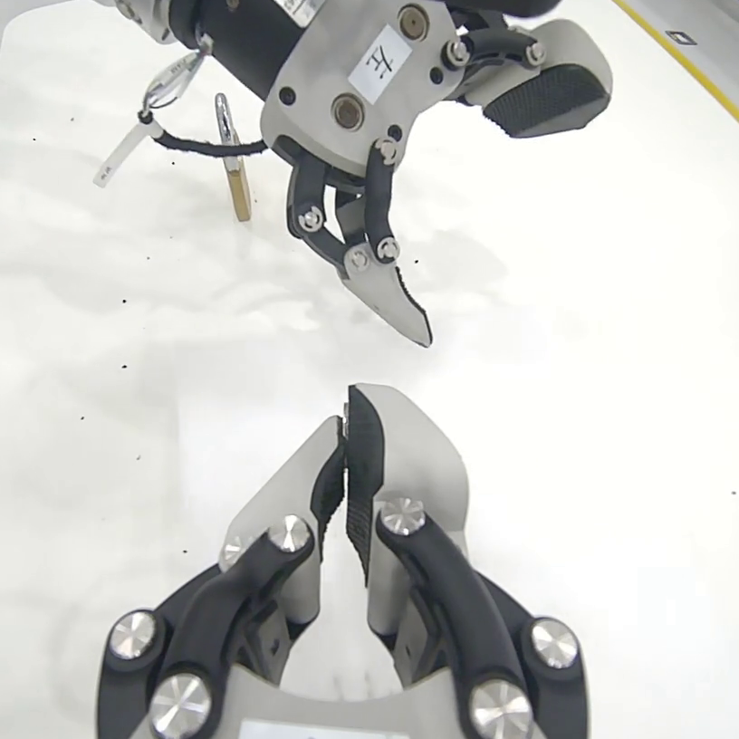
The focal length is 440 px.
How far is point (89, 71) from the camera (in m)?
0.349
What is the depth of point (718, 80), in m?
1.738
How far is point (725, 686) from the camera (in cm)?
16.9
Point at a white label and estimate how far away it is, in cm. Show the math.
Position in the image: (380, 62)
Endpoints: (359, 91), (401, 35)
Apparent size = sqrt((401 - 359)^2 + (91 - 35)^2) = 70 px
Real size ≈ 2.6 cm
Depth = focal length * real size / apparent size = 440 * 2.6 / 70 = 16.3 cm
